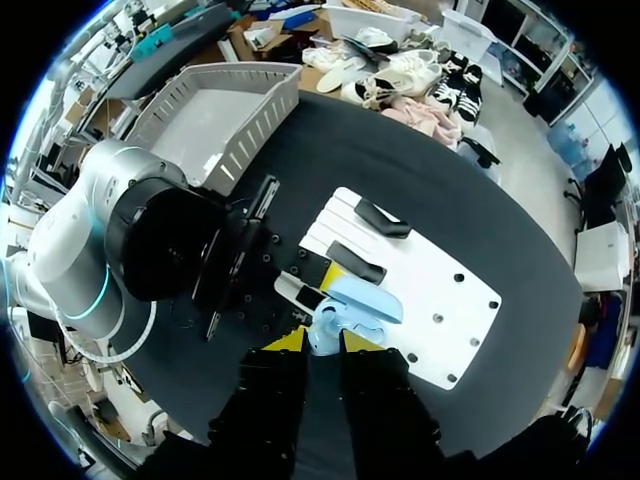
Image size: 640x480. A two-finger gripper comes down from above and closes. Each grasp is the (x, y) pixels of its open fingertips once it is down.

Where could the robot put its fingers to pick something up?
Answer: [[370, 237], [387, 209]]

